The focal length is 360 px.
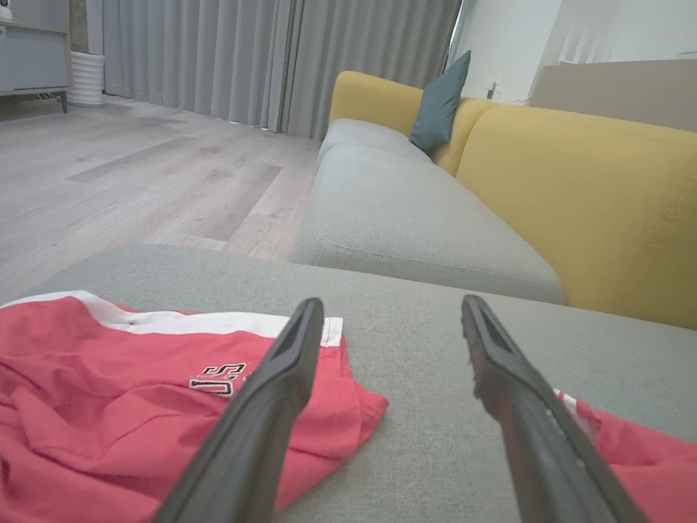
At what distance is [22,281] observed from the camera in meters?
0.930

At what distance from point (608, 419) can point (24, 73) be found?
3013 mm

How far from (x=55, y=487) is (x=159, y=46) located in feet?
13.229

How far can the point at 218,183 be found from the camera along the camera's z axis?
185.1 centimetres

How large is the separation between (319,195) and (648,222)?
69.2 cm

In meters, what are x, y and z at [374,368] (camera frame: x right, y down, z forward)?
(0.022, 0.092, 0.300)

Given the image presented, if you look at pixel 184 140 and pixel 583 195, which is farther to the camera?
pixel 184 140

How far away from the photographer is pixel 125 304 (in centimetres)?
34.2

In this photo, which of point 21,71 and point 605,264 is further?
point 21,71

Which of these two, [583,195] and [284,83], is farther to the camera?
[284,83]

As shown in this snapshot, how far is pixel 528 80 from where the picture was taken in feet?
5.644

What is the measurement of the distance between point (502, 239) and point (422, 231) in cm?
21.5

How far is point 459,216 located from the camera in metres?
0.838

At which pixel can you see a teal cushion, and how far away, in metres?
(439, 102), 1.816 metres

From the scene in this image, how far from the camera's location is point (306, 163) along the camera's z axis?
2674 millimetres

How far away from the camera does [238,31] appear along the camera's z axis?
327.2cm

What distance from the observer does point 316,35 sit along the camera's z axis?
329.8cm

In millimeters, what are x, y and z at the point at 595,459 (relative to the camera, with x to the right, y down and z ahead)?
(42, 34, 54)
